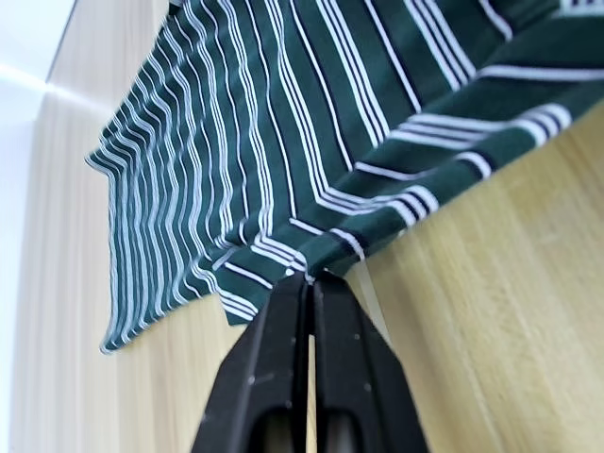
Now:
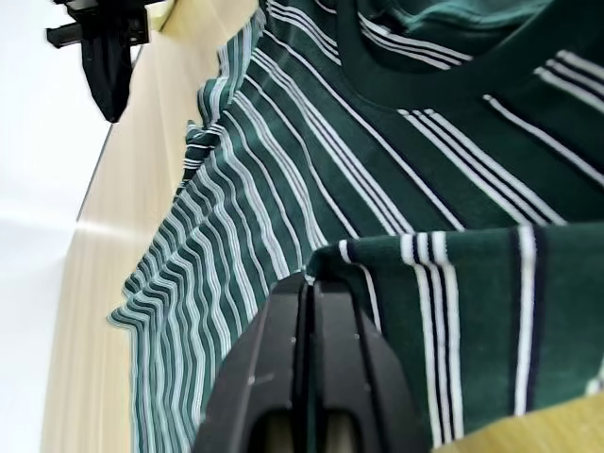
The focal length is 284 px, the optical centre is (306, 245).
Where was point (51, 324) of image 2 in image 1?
[26, 186]
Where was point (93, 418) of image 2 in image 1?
[73, 256]
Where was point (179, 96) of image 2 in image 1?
out of view
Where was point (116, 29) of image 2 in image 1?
out of view
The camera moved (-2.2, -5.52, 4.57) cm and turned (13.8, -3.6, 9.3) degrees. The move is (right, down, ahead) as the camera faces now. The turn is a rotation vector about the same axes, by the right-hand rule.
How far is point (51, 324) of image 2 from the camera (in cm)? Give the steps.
Same point in image 1: (26, 186)
Lens distortion: small
Without the rotation = (26, 186) rotated by (-13.8, 3.6, -9.3) degrees = (59, 298)
Parallax in y = 298 − 324 = -26 px
Pixels from centre = 298 − 245 = 53 px
Depth = (focal length × move down − pixels from centre × move ahead) ÷ parallax = (284 × (-5.52) − 53 × 4.57) ÷ (-26) = (-1567.68 − 242.21) ÷ (-26) = -1809.89 ÷ (-26) = 69.6 cm
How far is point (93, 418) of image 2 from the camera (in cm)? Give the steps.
Same point in image 1: (73, 256)
Lens distortion: small
Without the rotation = (73, 256) rotated by (-13.8, 3.6, -9.3) degrees = (100, 361)
Parallax in y = 361 − 418 = -57 px
Pixels from centre = 361 − 245 = 116 px
Depth = (focal length × move down − pixels from centre × move ahead) ÷ parallax = (284 × (-5.52) − 116 × 4.57) ÷ (-57) = (-1567.68 − 530.12) ÷ (-57) = -2097.8 ÷ (-57) = 36.8 cm
